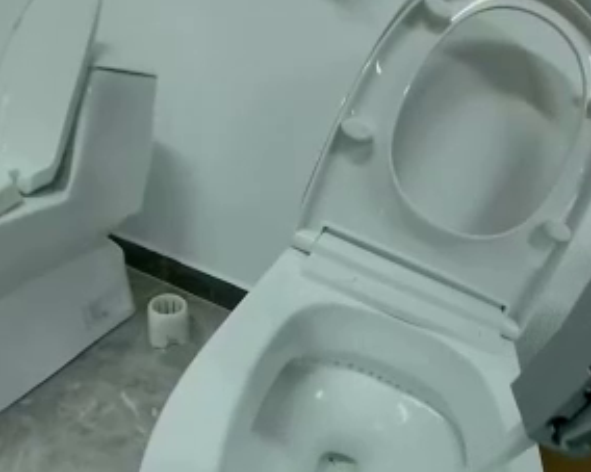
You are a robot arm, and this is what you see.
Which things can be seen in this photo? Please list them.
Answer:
White toilet fixtures, small white container, wall, grey floor
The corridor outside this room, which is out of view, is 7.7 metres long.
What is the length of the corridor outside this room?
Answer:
The corridor is 7.7 metres long.
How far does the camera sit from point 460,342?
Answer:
~364 mm
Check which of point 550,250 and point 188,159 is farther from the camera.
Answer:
Point 188,159
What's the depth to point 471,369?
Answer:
~325 mm
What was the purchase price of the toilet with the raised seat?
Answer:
The photo cannot show its price.
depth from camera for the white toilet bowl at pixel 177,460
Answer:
~171 mm
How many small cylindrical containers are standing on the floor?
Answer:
There is one small cylindrical container on the floor.
